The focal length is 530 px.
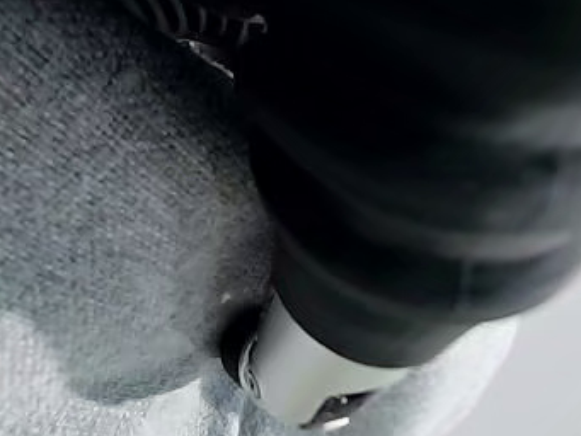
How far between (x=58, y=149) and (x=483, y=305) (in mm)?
57

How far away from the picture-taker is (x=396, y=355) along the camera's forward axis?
7.7cm

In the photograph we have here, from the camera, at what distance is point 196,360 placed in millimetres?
92

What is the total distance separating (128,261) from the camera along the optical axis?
71 mm

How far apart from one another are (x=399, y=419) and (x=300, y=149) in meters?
0.083

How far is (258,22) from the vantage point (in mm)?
69

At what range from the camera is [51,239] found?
6.6 centimetres

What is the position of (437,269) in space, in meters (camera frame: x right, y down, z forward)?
(0.017, 0.006, 0.067)

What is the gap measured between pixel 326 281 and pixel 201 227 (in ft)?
0.068

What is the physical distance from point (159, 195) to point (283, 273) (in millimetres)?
20

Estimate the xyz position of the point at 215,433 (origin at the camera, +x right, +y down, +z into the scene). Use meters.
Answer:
(-0.015, 0.043, 0.102)

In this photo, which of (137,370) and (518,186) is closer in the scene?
(518,186)

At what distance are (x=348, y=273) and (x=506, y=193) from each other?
2.0 centimetres

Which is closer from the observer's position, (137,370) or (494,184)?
(494,184)

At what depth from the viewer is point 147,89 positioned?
69 mm

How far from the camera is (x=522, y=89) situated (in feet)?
0.170

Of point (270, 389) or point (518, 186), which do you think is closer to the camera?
point (518, 186)

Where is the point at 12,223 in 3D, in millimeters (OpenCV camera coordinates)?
(-36, 1, 66)

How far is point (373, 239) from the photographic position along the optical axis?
2.60 inches

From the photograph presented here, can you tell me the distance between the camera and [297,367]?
7.9cm
